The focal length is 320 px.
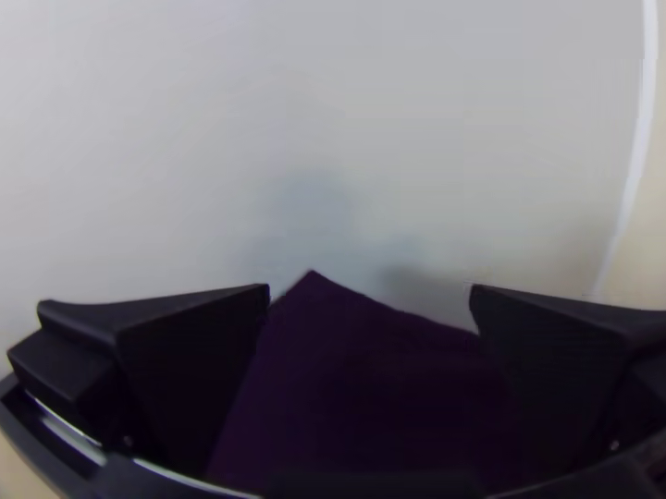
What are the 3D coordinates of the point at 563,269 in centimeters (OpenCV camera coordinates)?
(33.3, 3.9, 37.5)

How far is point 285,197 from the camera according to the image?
0.247m

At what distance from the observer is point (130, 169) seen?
21.0cm

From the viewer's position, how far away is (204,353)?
72mm

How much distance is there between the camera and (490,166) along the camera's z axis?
10.33 inches

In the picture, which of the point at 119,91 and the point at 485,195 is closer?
the point at 119,91

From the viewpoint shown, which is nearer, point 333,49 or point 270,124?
point 333,49

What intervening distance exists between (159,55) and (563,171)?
0.407 metres

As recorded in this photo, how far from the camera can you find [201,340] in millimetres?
71

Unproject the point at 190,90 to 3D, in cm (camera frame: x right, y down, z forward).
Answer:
(-10.5, -10.8, 18.8)

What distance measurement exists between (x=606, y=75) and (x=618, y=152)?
0.395ft

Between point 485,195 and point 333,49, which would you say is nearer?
point 333,49

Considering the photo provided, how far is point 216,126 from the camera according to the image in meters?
0.207

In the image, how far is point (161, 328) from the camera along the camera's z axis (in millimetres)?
58

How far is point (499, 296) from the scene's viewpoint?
81 mm

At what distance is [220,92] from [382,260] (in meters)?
0.201

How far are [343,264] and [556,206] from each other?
261mm
